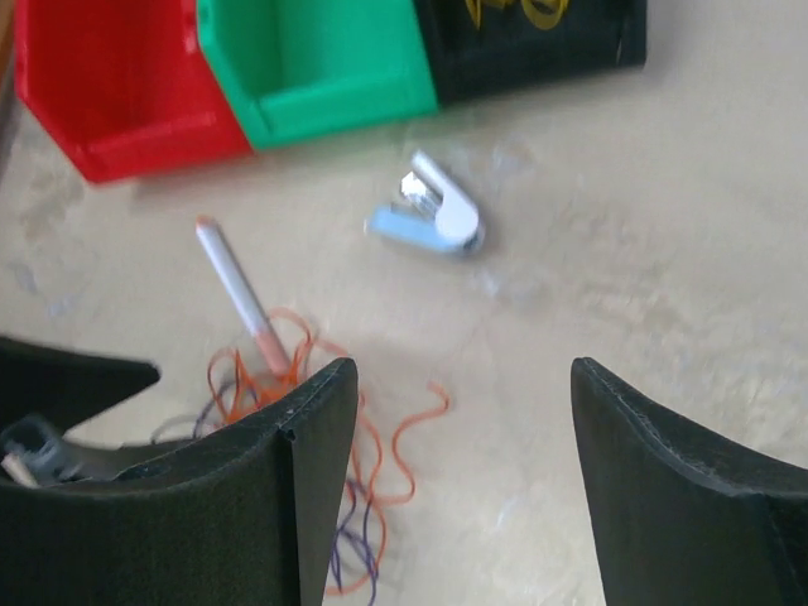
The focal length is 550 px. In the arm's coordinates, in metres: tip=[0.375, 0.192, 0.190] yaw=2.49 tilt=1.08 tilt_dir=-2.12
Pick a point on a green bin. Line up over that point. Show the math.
Green bin: pixel (318, 62)
Where the gripper would land: (524, 390)
Gap right in the picture ≈ -0.134 m
Gap up in the picture ≈ 0.222 m
Picture right, in the arm's axes = (cos(yaw), sin(yaw)) = (cos(2.49), sin(2.49)) = (-0.795, 0.606)
Picture up, in the arm's axes = (-sin(yaw), cos(yaw)) = (-0.606, -0.795)
Move = gap right × picture right + gap up × picture up = -0.134 × (-0.795, 0.606) + 0.222 × (-0.606, -0.795) = (-0.028, -0.258) m
Goal = tip + move = (0.375, 0.192) + (-0.028, -0.258) = (0.347, -0.066) m
Distance to move = √((-0.028)² + (-0.258)²) = 0.260 m
Lined up before moving (within 0.02 m)? 0.260 ≥ 0.02, so no
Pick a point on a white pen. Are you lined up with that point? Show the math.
White pen: pixel (211, 236)
Where the gripper would land: (524, 390)
Gap right in the picture ≈ -0.204 m
Gap up in the picture ≈ 0.103 m
Picture right, in the arm's axes = (cos(yaw), sin(yaw)) = (cos(2.49), sin(2.49)) = (-0.795, 0.606)
Picture up, in the arm's axes = (-sin(yaw), cos(yaw)) = (-0.606, -0.795)
Move = gap right × picture right + gap up × picture up = -0.204 × (-0.795, 0.606) + 0.103 × (-0.606, -0.795) = (0.100, -0.206) m
Goal = tip + move = (0.375, 0.192) + (0.100, -0.206) = (0.475, -0.014) m
Distance to move = √(0.100² + (-0.206)²) = 0.229 m
Lined up (within 0.02 m)? 0.229 ≥ 0.02, so no
